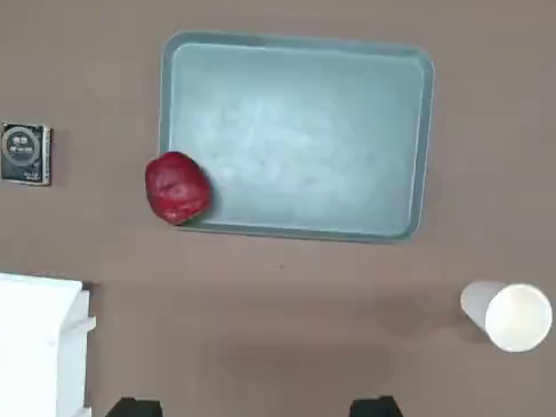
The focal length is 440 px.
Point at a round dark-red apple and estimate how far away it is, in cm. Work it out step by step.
Location: (179, 186)
Opposite edges: (160, 155), (192, 217)
Apparent size = sqrt((192 - 160)**2 + (217 - 155)**2) = 70 px
Physical size ~ 8.2 cm
Depth = focal length * physical size / apparent size = 440 * 8.2 / 70 = 51.5 cm
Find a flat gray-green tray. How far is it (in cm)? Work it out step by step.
Location: (307, 127)
Opposite edges: (160, 129), (427, 146)
Apparent size = sqrt((427 - 160)**2 + (146 - 129)**2) = 268 px
Physical size ~ 35.2 cm
Depth = focal length * physical size / apparent size = 440 * 35.2 / 268 = 57.8 cm
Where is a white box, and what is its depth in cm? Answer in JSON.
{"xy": [5, 366], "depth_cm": 56.6}
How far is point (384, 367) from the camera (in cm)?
62.4
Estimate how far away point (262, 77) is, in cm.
56.9
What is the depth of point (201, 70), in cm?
56.8
